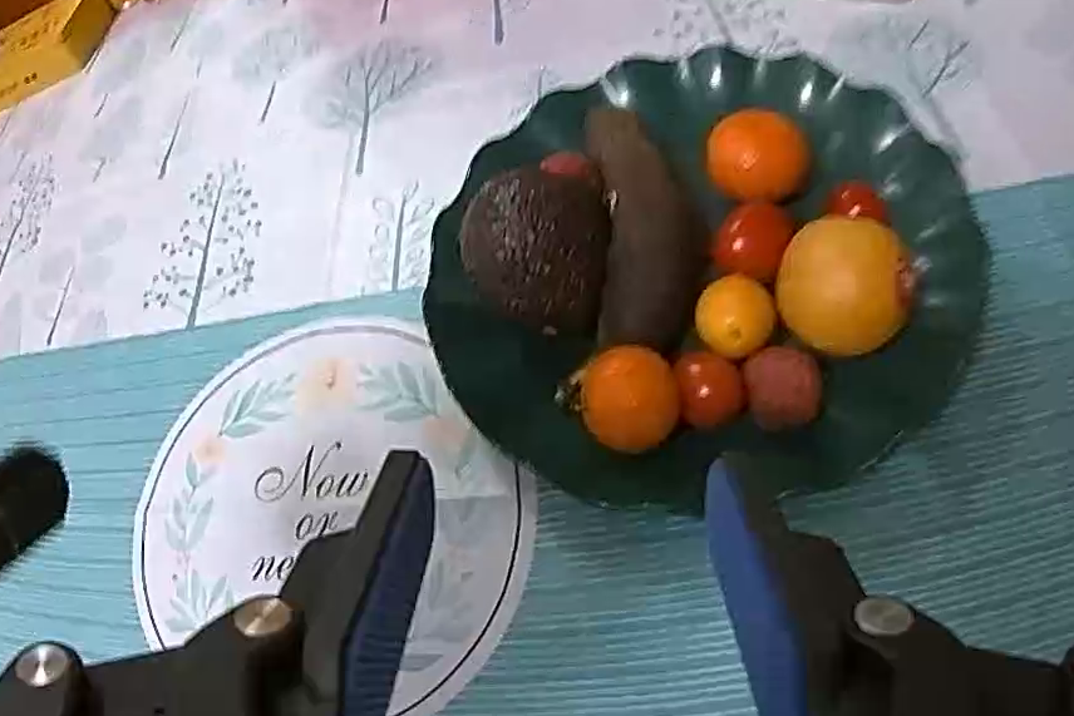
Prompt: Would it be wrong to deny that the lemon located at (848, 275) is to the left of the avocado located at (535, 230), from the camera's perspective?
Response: no

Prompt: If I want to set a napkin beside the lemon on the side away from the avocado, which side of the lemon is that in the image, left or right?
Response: right

